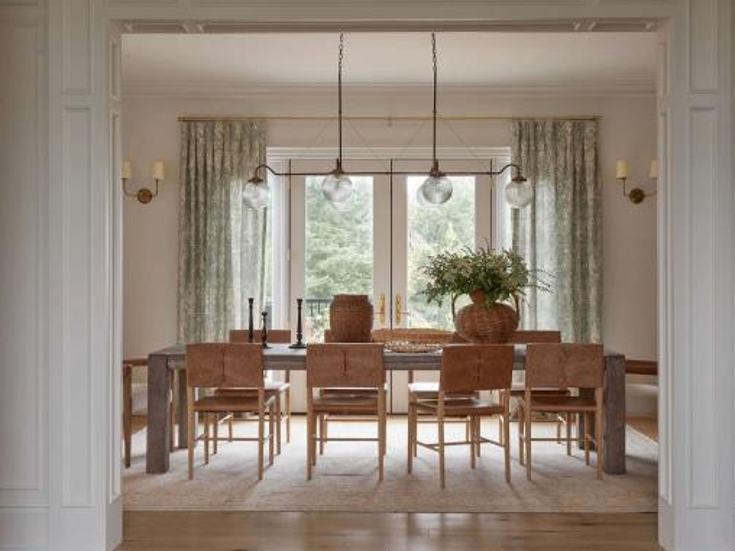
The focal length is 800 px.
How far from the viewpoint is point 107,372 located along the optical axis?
11.8ft

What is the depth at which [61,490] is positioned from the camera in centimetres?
357

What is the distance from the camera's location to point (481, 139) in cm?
732

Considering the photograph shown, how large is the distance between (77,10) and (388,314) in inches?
174

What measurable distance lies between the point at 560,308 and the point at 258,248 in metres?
2.78

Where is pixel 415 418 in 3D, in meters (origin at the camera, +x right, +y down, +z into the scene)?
(0.32, 0.94, 5.26)

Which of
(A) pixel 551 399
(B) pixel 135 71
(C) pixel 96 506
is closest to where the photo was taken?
(C) pixel 96 506

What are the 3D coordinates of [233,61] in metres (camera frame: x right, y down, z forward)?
(-1.08, -1.73, 6.48)

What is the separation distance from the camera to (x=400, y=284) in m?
7.45

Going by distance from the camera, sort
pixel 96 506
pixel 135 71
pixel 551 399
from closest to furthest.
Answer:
pixel 96 506, pixel 551 399, pixel 135 71

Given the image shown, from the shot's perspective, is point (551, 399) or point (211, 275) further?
point (211, 275)

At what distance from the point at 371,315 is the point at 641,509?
2110 mm

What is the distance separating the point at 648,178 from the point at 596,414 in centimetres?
311

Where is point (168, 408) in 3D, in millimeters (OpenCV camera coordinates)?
(-1295, 867, 5223)

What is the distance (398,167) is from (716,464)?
443cm

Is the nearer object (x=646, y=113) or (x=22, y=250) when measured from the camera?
(x=22, y=250)

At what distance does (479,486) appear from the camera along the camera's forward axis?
15.8ft

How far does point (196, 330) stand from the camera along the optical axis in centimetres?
721

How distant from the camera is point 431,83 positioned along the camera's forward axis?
7.16 m

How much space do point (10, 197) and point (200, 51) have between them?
2949mm

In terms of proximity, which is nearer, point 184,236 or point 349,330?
point 349,330

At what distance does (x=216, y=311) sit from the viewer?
7.21 m

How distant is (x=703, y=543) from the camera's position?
3.56m
